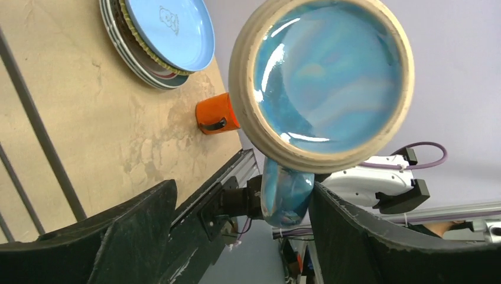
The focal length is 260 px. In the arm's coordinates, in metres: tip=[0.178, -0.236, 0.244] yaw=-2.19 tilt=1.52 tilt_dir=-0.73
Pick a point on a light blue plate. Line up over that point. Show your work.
Light blue plate: at (172, 23)
Going straight down, the gripper lands at: (2, 231)
Offset right in the picture ≈ 0.048 m
Offset up in the picture ≈ 0.367 m
Picture right, in the arm's axes = (cos(yaw), sin(yaw)) = (cos(-2.19), sin(-2.19)) = (-0.580, -0.814)
Picture up, in the arm's axes = (-sin(yaw), cos(yaw)) = (0.814, -0.580)
Move = offset right · picture right + offset up · picture up = 0.048 · (-0.580, -0.814) + 0.367 · (0.814, -0.580) = (0.271, -0.252) m
Target = tip + move = (0.178, -0.236) + (0.271, -0.252) = (0.449, -0.488) m
Length of the move = √(0.271² + (-0.252)²) = 0.370 m
Already lined up (within 0.02 m)? 0.370 ≥ 0.02, so no
